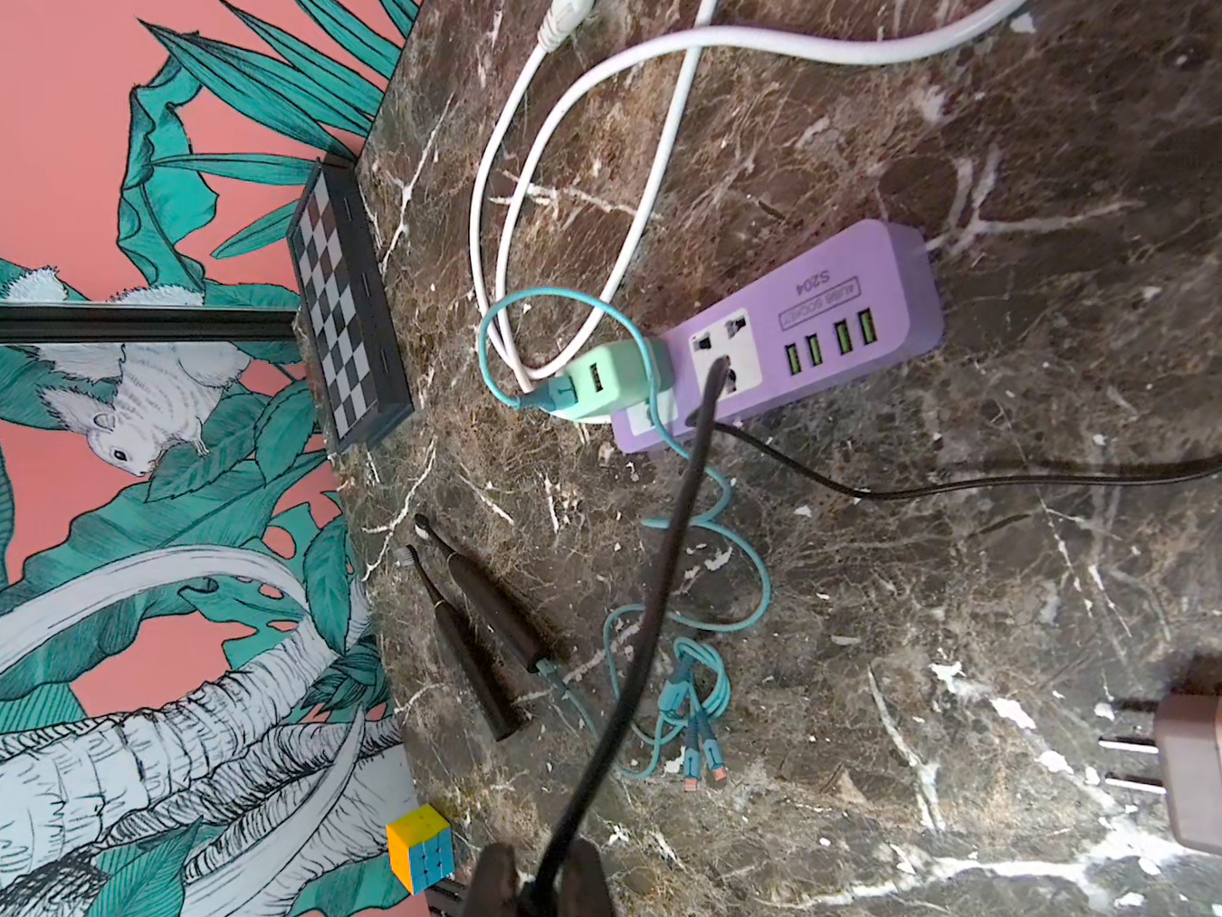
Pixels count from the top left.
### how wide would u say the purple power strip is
Somewhere near 2.0 inches.

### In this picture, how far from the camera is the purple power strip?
That's 9.6 inches.

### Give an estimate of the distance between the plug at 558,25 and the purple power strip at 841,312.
Close to 9.7 inches.

